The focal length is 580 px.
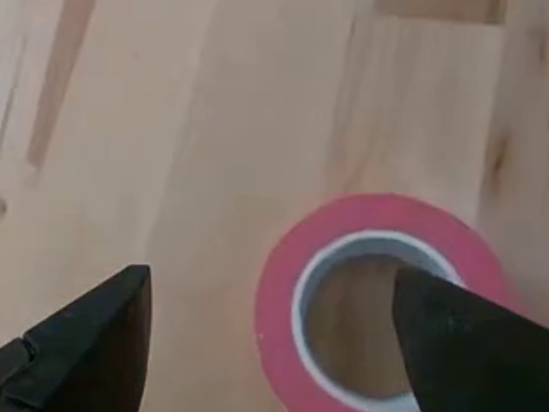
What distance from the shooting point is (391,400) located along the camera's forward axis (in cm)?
14.9

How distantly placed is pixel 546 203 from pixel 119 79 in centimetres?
13.4

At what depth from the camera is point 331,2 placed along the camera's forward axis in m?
0.19

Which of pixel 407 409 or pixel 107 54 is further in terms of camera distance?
pixel 107 54

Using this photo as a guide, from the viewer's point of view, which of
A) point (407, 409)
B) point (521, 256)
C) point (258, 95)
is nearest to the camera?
point (407, 409)

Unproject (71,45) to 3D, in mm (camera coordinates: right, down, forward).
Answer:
(-70, -56, 193)

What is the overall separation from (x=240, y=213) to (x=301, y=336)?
4.5 centimetres

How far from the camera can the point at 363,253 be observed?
0.15m

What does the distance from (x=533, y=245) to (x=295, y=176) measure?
0.07 meters

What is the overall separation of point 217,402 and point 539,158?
0.11m

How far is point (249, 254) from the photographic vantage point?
0.552 feet

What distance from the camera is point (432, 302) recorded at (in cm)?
9.3

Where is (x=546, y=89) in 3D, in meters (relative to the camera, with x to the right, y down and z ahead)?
(0.077, -0.033, 0.171)

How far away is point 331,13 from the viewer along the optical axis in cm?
18.5

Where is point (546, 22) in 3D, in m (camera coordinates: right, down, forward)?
(0.080, -0.054, 0.176)

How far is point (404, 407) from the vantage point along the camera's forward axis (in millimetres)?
136

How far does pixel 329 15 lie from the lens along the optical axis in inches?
7.29

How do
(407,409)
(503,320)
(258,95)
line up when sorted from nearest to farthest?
(503,320)
(407,409)
(258,95)

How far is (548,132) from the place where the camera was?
0.551ft

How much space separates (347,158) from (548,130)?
0.06 meters

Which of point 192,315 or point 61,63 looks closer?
point 192,315

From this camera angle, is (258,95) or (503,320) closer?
(503,320)

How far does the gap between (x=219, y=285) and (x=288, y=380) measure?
38 millimetres
